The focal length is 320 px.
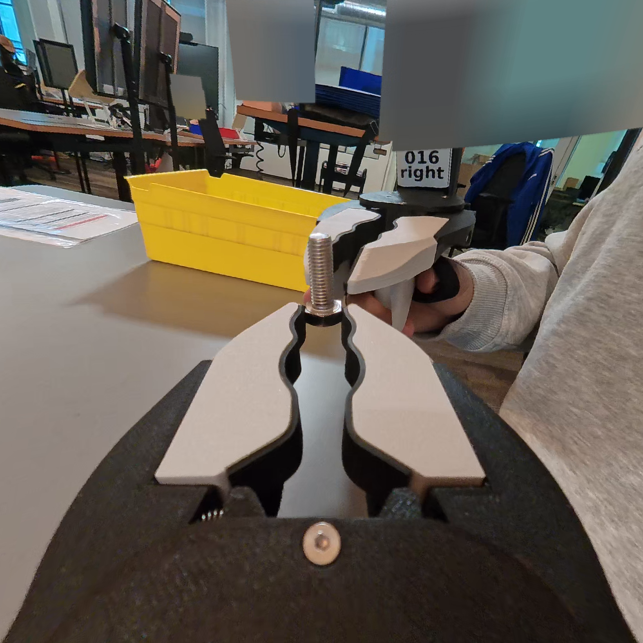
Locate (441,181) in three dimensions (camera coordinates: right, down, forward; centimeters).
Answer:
(8.9, -10.2, 23.1)

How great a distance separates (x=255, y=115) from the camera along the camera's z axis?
1519 mm

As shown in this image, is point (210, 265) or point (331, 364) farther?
point (210, 265)

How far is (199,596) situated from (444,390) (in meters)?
0.066

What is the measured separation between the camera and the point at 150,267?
42.4 cm

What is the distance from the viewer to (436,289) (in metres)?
0.193

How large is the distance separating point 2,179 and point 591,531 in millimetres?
2841

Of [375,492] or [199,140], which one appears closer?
[375,492]

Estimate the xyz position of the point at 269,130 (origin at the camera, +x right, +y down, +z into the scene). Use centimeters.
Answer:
(-28.3, -106.4, 180.0)

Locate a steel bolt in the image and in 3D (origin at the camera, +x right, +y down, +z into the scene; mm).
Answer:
(319, 266), at (0, -21, 122)

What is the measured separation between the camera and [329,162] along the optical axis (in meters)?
2.532

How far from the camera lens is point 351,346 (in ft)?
0.326

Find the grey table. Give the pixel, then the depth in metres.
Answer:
(53,359), 0.250 metres

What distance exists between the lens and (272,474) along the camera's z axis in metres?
0.070

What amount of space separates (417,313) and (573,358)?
4.35 inches

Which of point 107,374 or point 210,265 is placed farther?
point 210,265

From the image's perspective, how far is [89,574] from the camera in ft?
0.163

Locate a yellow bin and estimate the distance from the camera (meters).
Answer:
[216, 229], 0.396 meters

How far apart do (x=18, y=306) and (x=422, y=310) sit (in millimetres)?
371

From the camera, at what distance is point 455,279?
0.196 metres
